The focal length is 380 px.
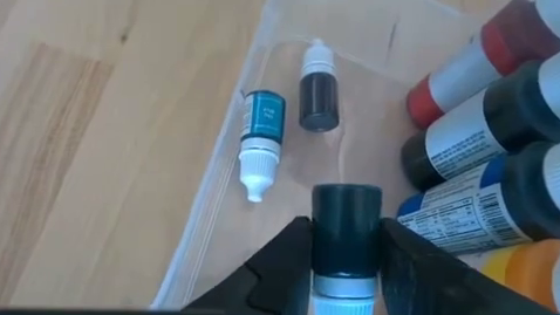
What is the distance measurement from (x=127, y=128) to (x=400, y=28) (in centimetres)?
16.8

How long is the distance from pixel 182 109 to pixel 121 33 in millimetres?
46

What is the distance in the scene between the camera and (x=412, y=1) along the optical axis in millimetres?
247

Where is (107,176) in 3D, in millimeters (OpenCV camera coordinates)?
(-70, 8, 159)

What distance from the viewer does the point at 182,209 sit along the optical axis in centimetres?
16.1

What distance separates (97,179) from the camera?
157 mm

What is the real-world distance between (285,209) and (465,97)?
0.322ft

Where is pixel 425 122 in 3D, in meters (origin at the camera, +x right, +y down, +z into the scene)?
(0.077, -0.018, 0.197)

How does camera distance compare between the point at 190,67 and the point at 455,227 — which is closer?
the point at 455,227

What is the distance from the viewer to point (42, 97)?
0.164 meters

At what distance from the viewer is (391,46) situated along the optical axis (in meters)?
0.227

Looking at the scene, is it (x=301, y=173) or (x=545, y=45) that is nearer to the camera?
(x=545, y=45)

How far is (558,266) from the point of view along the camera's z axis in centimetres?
9.8

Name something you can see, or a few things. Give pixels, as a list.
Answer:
- clear tray (216, 190)

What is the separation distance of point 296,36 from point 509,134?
0.120 metres

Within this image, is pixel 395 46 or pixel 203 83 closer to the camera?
pixel 203 83

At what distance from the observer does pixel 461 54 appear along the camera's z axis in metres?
0.174

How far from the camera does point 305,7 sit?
21.9 centimetres
